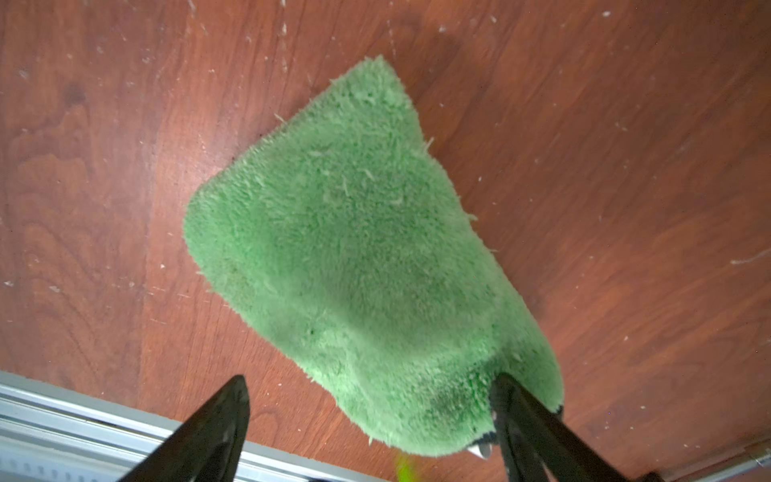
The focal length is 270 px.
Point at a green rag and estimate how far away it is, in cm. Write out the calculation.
Position in the image: (335, 245)
Opposite edges: (274, 131), (455, 451)
Apparent size = √((455 − 274)² + (451 − 131)²) = 368 px
Real size ≈ 12.4 cm
Depth = focal length × real size ÷ apparent size = 270 × 12.4 ÷ 368 = 9.1 cm
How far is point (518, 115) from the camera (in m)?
0.109
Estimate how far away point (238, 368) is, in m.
0.183
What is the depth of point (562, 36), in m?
0.097
